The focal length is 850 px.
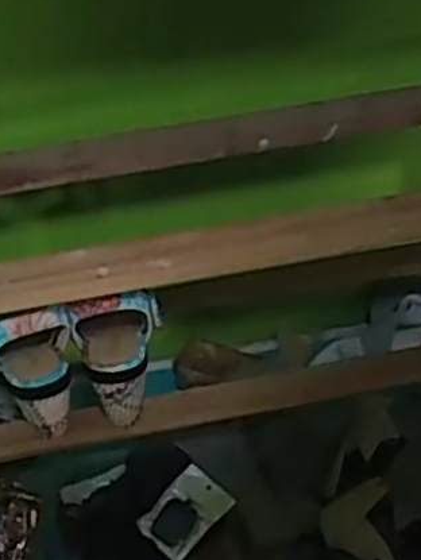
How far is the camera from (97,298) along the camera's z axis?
2.340ft

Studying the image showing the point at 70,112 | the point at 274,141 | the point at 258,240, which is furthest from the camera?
the point at 70,112

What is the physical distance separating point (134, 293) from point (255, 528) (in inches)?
13.90

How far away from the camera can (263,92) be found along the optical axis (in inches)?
38.25

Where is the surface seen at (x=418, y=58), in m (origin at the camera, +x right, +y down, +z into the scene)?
(0.207, -0.220, 0.926)

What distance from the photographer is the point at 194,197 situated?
106.1 centimetres

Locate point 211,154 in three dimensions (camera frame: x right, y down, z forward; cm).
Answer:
(-0.1, -11.7, 83.3)

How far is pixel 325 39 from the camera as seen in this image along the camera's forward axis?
893 mm

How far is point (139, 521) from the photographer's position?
3.094 feet

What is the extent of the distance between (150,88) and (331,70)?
19.6 centimetres

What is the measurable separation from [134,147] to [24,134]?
8.45 inches

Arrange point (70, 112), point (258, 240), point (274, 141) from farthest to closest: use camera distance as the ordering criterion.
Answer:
point (70, 112), point (274, 141), point (258, 240)

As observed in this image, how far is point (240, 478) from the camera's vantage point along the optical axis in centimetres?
97.0

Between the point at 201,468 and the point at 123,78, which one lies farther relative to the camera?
the point at 201,468

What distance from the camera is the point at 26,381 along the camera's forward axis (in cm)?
73.0

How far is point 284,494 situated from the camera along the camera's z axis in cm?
100.8

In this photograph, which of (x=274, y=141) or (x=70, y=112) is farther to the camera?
(x=70, y=112)

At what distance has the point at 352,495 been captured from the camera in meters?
1.011

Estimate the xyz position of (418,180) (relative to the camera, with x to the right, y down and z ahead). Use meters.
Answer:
(0.254, -0.120, 1.111)

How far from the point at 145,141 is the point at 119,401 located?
239 millimetres

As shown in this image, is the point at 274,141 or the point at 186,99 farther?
the point at 186,99

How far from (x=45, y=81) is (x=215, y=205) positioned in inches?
12.00

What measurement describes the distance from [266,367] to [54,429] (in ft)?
1.380
